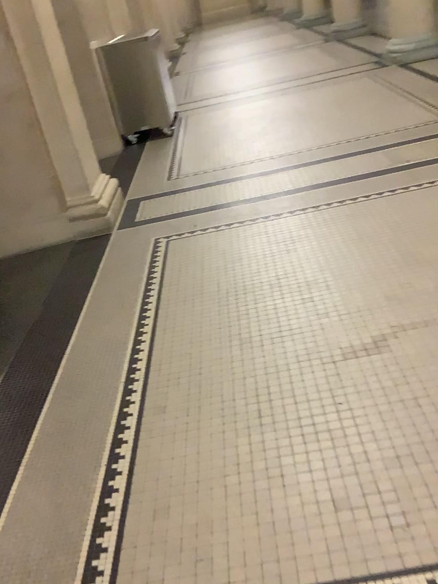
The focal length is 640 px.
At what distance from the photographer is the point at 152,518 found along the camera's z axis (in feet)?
6.11

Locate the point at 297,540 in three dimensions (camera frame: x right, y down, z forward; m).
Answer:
(0.21, 0.66, 1.68)

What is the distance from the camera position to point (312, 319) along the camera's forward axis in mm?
2744

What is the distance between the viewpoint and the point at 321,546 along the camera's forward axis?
164 cm

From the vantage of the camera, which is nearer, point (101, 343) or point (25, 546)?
point (25, 546)

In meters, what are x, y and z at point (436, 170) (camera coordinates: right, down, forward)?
(1.42, -0.79, 4.17)

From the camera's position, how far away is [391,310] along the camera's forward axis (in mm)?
2671

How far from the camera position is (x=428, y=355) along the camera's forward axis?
2.32 metres

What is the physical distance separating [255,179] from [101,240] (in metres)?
1.28

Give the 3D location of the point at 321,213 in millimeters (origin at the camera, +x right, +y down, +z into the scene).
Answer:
(629, -480, 3913)

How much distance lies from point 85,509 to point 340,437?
823 millimetres

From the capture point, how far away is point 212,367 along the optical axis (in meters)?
2.55

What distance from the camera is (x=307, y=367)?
2.42m

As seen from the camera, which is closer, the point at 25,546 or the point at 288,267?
the point at 25,546

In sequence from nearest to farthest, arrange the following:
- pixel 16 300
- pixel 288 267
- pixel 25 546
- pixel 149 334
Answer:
pixel 25 546 < pixel 149 334 < pixel 288 267 < pixel 16 300

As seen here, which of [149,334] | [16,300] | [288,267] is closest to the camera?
[149,334]

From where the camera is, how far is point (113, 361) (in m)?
2.76

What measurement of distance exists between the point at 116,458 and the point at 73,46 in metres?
3.71

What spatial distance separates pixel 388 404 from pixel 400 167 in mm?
2653

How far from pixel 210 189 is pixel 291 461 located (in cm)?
319

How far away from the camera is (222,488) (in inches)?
75.6

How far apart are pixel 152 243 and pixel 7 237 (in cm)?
105
